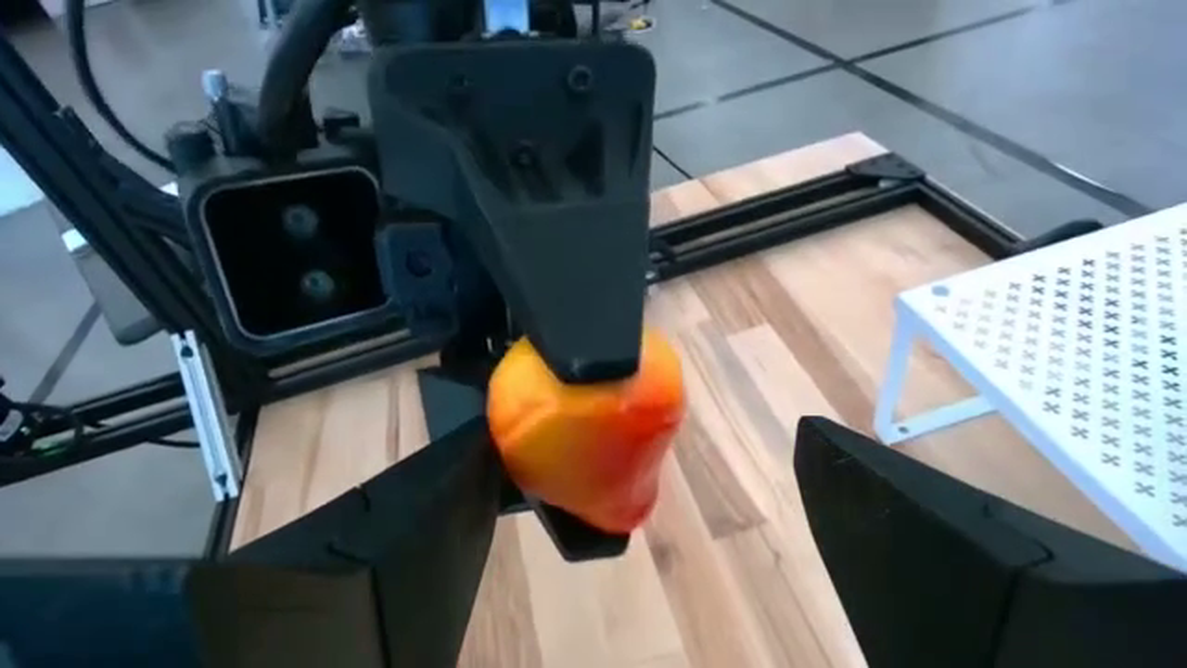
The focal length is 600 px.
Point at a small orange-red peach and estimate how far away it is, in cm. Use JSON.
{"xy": [583, 431], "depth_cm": 8.7}
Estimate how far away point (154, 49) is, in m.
3.734
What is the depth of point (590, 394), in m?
0.086
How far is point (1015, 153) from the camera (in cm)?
214.8
